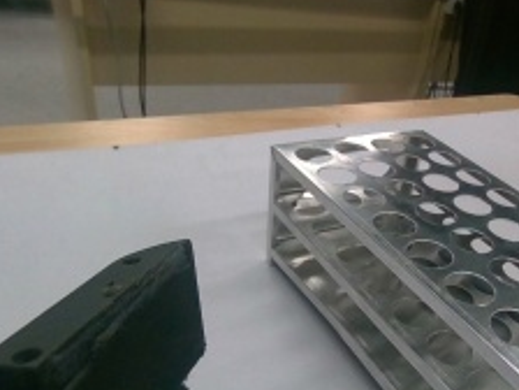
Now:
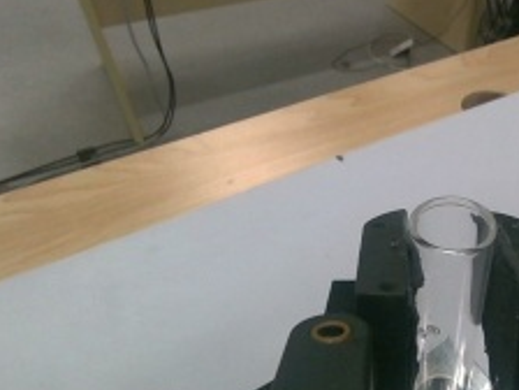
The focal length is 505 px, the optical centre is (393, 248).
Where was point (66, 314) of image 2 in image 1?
[172, 162]
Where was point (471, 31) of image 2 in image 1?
hidden
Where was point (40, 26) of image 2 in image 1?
[14, 87]
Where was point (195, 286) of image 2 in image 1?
[253, 162]
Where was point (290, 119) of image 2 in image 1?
[298, 113]
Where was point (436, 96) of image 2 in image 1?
[397, 116]
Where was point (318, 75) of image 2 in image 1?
hidden
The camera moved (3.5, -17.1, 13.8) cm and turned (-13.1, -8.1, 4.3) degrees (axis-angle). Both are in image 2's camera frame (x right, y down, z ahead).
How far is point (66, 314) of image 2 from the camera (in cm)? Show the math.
In image 1: (172, 162)
Lens distortion: small
Corrected for the turn = (172, 162) rotated by (13.1, 8.1, -4.3) degrees = (232, 59)
Disparity in y = 59 - 314 = -255 px
Pixels from centre = 59 - 248 = -189 px
Depth = (focal length · move down - pixels from centre · move ahead) / disparity = (505 · (-17.1) - (-189) · 13.8) / (-255) = (-8635.5 - (-2608.2)) / (-255) = -6027.3 / (-255) = 23.6 cm
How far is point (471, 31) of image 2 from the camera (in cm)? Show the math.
In image 1: hidden, so can't triangulate
Estimated depth ≈ 172.3 cm
